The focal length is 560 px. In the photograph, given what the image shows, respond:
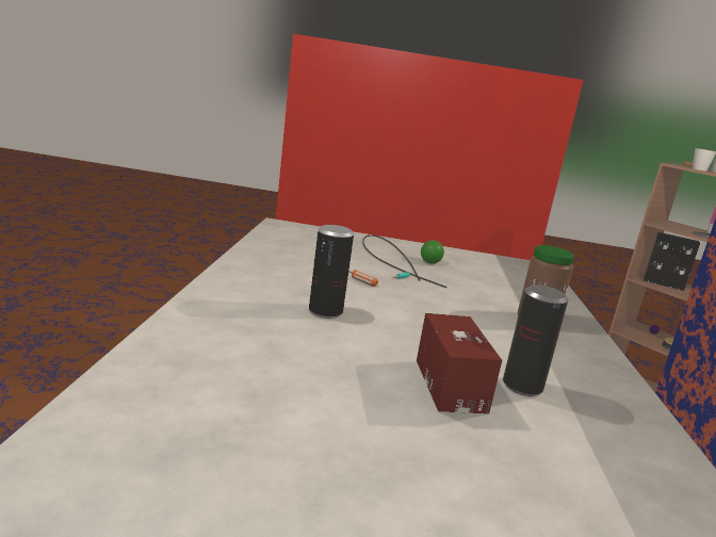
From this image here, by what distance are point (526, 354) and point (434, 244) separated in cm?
51.2

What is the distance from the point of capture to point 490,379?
628 millimetres

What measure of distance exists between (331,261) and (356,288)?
18.3 centimetres

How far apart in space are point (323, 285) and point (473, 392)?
0.289m

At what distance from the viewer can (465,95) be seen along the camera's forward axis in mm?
1383

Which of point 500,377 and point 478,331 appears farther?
point 500,377

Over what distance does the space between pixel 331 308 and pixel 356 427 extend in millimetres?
273

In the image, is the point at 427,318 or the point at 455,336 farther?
the point at 427,318

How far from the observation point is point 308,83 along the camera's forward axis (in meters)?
1.412

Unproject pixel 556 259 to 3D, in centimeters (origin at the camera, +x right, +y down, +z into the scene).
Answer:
(31.9, -1.5, 88.1)

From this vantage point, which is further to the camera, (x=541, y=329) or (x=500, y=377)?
(x=500, y=377)

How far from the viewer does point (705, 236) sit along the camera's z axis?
2173 mm

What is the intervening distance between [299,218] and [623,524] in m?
1.160

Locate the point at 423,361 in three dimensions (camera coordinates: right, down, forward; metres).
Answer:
(0.084, 0.120, 0.712)

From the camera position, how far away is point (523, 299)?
2.229 feet

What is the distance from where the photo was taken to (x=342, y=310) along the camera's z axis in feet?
2.798

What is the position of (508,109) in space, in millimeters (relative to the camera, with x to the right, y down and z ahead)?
(378, -400, 1383)

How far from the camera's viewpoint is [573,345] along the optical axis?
34.24 inches

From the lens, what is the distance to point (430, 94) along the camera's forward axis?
4.562ft

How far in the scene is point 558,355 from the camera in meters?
0.827

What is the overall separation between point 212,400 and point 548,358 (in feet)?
1.308
